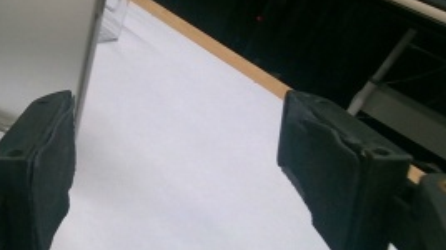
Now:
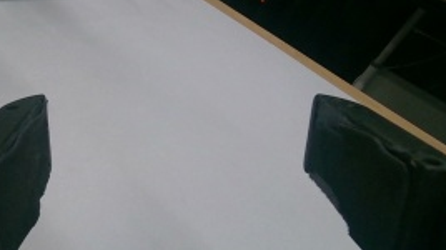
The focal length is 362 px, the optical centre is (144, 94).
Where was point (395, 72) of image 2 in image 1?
[393, 87]
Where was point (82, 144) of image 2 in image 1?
hidden
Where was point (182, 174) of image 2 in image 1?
[153, 243]
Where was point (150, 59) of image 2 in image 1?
[129, 112]
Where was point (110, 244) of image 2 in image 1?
out of view
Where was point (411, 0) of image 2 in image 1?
[403, 21]
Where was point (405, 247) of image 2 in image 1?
on the gripper
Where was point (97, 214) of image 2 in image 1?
out of view
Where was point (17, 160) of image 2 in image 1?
on the gripper
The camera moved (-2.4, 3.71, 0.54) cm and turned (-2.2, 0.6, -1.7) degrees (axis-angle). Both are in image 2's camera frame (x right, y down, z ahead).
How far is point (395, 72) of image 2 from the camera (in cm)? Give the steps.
In image 1: (393, 87)
Lens distortion: small
Without the rotation = (393, 87) rotated by (2.2, -0.6, 1.7) degrees = (388, 80)
Shift in y = 80 - 72 = 8 px, too small to triangulate
Depth ≈ 150.5 cm
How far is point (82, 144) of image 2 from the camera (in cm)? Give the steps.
In image 1: hidden, so can't triangulate
Depth ≈ 22.8 cm
